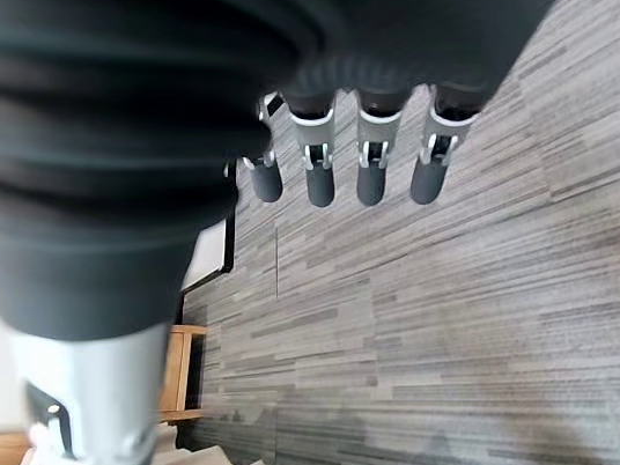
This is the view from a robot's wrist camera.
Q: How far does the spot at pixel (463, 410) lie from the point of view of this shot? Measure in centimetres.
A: The spot at pixel (463, 410) is at a depth of 70.7 cm.
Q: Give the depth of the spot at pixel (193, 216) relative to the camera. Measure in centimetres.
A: The estimated depth of the spot at pixel (193, 216) from the camera is 8.1 cm.
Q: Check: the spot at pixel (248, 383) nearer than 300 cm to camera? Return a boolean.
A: True
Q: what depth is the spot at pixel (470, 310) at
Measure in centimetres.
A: The distance between the lens and the spot at pixel (470, 310) is 75.4 cm.
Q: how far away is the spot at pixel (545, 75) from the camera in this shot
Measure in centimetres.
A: The camera's distance to the spot at pixel (545, 75) comes out to 77.4 cm.
